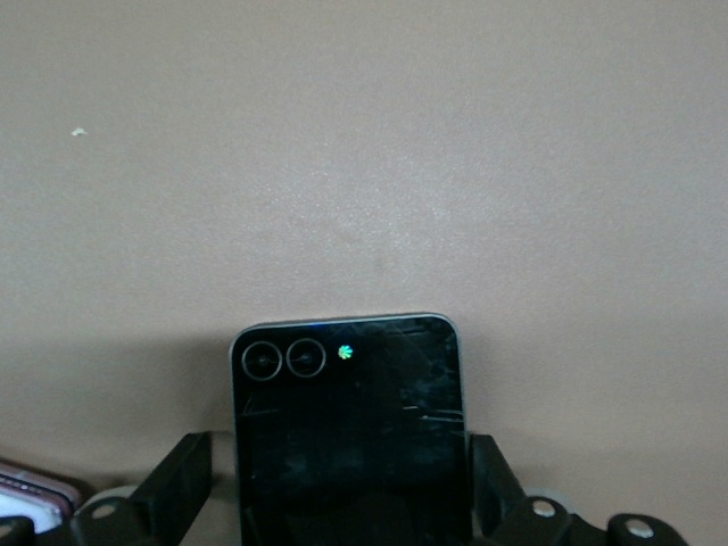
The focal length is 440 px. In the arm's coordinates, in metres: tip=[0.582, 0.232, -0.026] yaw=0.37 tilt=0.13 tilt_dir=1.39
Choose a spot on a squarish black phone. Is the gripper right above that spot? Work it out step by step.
Squarish black phone: at (352, 431)
Spot straight below the gripper: (339, 444)
Error right in the image ≈ 0.004 m
Error up in the image ≈ 0.016 m
Image right, in the arm's axes = (cos(yaw), sin(yaw)) = (cos(0.37), sin(0.37)) = (0.932, 0.362)
Image up, in the arm's axes = (-sin(yaw), cos(yaw)) = (-0.362, 0.932)
Move = error right × image right + error up × image up = 0.004 × (0.932, 0.362) + 0.016 × (-0.362, 0.932) = (-0.002, 0.016) m
Goal = tip + move = (0.582, 0.232) + (-0.002, 0.016) = (0.580, 0.248) m
Length of the move = √((-0.002)² + 0.016²) = 0.016 m
Lined up (within 0.02 m)? 0.016 < 0.02, so yes
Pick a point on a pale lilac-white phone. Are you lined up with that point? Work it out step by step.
Pale lilac-white phone: at (30, 487)
Spot straight below the gripper: (339, 444)
Error right in the image ≈ -0.095 m
Error up in the image ≈ -0.001 m
Image right, in the arm's axes = (cos(yaw), sin(yaw)) = (cos(0.37), sin(0.37)) = (0.932, 0.362)
Image up, in the arm's axes = (-sin(yaw), cos(yaw)) = (-0.362, 0.932)
Move = error right × image right + error up × image up = -0.095 × (0.932, 0.362) + (-0.001) × (-0.362, 0.932) = (-0.088, -0.035) m
Goal = tip + move = (0.582, 0.232) + (-0.088, -0.035) = (0.494, 0.197) m
Length of the move = √((-0.088)² + (-0.035)²) = 0.095 m
Lined up (within 0.02 m)? 0.095 ≥ 0.02, so no
